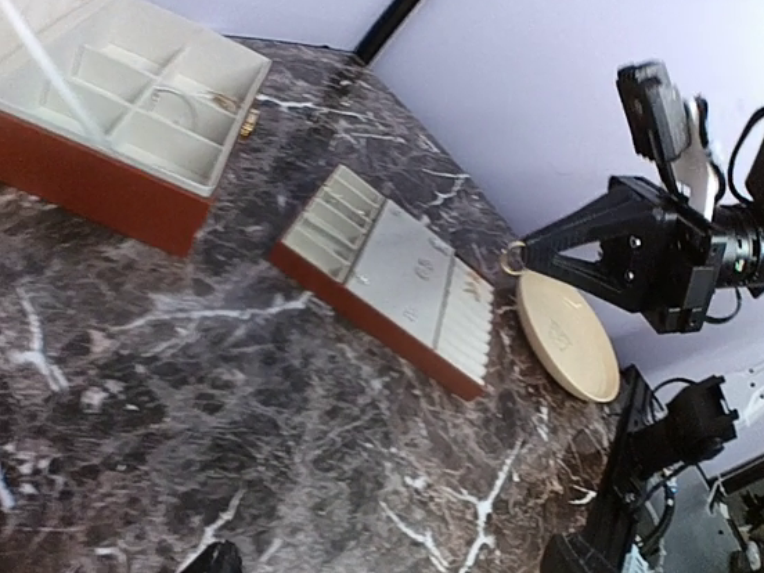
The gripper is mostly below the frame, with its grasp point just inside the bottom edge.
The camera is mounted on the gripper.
Query: Need the left-right offset of the wooden box located at [136, 76] wrt the fingertips. Measure in m.
Result: left 0.214
Query: Along the approach axis only, how far from the fingertips to the wooden box located at [136, 76]? Measure in m. Just the number.
Result: 0.319
Query: Based on the hand-eye camera, up or down to aim at the wooden box located at [136, 76]?
Result: up
